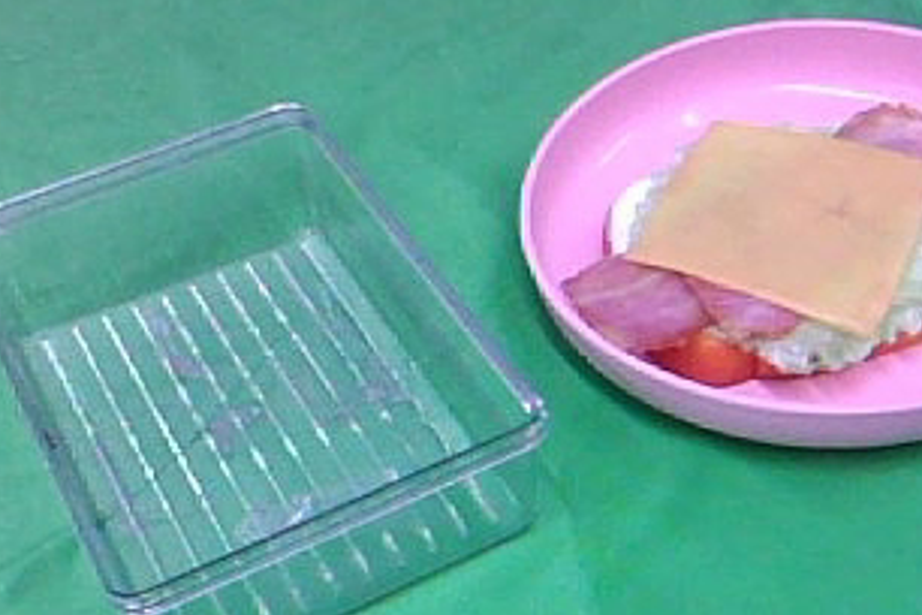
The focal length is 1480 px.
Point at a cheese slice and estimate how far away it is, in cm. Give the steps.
Pixel: (793, 218)
Edge pixels: (672, 173), (912, 253)
Span in the image = √((912 - 672)² + (253 - 173)²) = 253 px
Physical span ≈ 8.9 cm
Distance from the camera = focal length × physical span / span in the image = 1480 × 8.9 / 253 = 52.1 cm
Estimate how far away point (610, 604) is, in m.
0.44
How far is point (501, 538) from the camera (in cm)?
46.0
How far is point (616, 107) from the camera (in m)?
0.56
